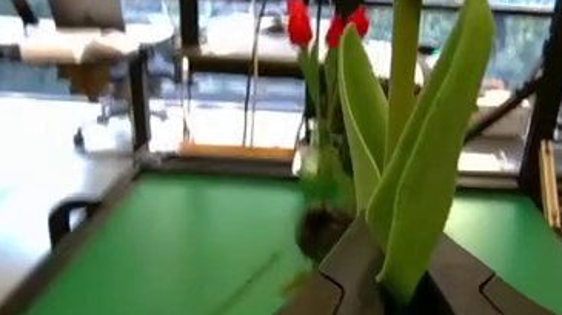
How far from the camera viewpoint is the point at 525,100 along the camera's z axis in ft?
2.658

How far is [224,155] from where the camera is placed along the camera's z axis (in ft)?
3.279

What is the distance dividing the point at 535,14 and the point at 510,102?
3.100 metres

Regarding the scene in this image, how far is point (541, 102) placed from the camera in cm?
80.3

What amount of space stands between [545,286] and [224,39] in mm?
1017

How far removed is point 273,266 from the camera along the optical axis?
0.693m

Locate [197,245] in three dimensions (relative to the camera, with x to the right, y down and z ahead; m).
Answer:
(-0.116, 0.126, 0.741)

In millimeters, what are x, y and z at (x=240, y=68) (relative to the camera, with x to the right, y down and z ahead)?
(-93, -217, 1230)

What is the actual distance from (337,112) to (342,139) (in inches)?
2.10

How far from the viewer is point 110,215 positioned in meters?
0.813

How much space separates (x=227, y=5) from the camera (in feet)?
11.265

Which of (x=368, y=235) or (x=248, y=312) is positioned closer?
(x=368, y=235)

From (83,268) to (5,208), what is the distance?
2034 millimetres

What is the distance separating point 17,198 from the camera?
254.0 centimetres

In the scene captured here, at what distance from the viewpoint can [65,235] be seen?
28.66 inches

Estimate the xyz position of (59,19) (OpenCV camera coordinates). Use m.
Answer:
(-0.949, -0.603, 2.284)

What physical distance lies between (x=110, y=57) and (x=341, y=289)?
218.2 cm

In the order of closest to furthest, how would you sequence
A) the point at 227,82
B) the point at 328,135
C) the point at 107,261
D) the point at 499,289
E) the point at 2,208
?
the point at 499,289
the point at 107,261
the point at 328,135
the point at 227,82
the point at 2,208

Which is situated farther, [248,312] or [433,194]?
[248,312]

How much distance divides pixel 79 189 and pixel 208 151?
181.0cm

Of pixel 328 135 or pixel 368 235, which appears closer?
pixel 368 235

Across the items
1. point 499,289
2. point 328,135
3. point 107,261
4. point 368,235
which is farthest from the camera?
point 328,135

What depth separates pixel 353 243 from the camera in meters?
0.084
